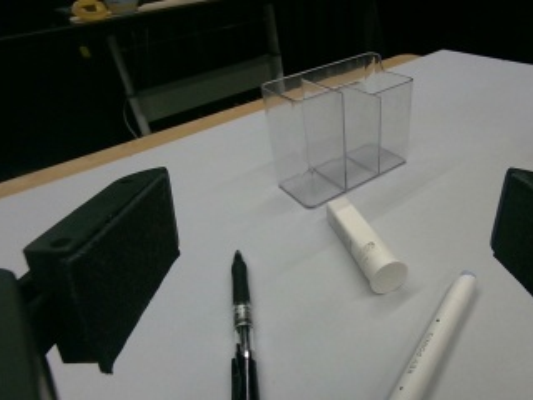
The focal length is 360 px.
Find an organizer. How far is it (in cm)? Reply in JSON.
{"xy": [337, 125], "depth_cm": 30.2}
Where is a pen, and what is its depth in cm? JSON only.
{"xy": [240, 320], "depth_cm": 22.5}
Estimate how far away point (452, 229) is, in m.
0.289
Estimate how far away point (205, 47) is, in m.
2.096
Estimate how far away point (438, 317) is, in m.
0.210
